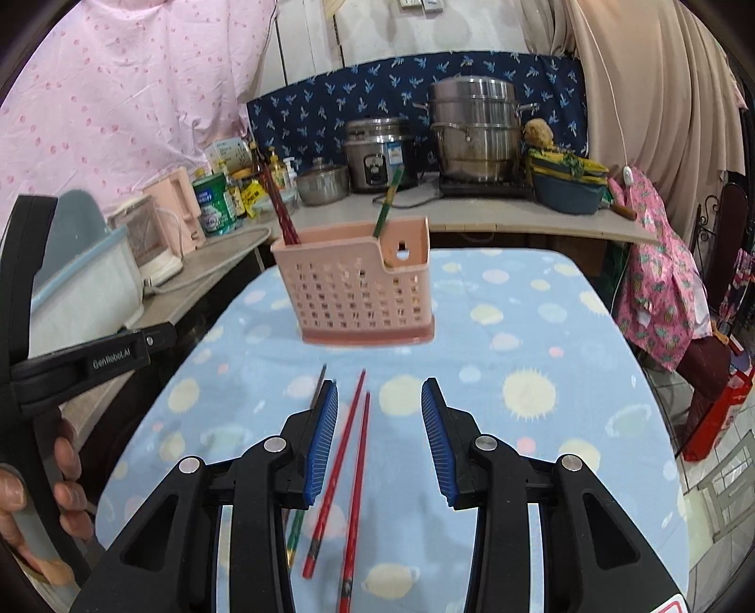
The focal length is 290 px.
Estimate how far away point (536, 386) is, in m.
0.280
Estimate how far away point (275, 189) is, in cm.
34.4
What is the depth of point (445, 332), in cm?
37.9
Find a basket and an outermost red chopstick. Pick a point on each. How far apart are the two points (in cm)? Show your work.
Basket: pixel (355, 288), depth ≈ 33.6 cm
Outermost red chopstick: pixel (321, 524), depth ≈ 20.1 cm
Offset in the image plane ≈ 21.2 cm
Depth offset = 33.6 − 20.1 = 13.5 cm
Total distance = √(offset in the image plane² + depth offset²) = √(21.2² + 13.5²) = 25.1 cm
